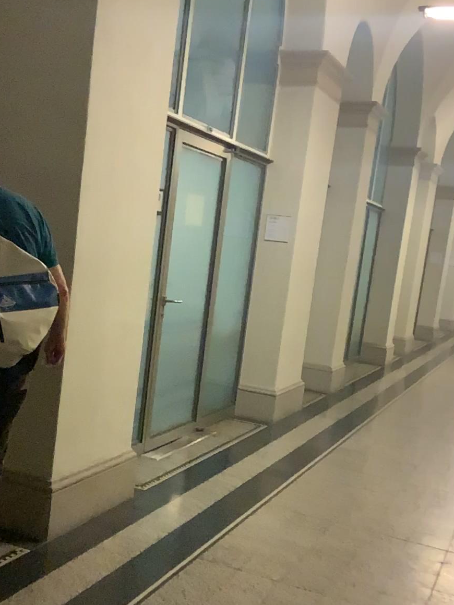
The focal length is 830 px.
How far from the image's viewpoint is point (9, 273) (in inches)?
114

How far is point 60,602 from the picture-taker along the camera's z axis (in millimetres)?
3128

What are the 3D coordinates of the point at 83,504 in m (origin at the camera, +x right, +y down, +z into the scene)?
(-0.75, 1.06, 4.29)

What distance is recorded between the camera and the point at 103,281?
4.08 meters

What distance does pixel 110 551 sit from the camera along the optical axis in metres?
3.72

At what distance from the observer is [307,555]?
399 cm

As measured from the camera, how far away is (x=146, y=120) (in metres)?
4.22

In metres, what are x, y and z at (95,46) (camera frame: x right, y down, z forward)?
(-0.60, -1.15, 3.80)

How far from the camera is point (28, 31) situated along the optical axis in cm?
377

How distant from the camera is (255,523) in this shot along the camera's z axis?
14.3 feet

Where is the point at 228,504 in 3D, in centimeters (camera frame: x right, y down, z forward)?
(1, 113, 461)

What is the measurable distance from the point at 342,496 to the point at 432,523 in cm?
55

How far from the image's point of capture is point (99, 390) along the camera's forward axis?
4.19 metres
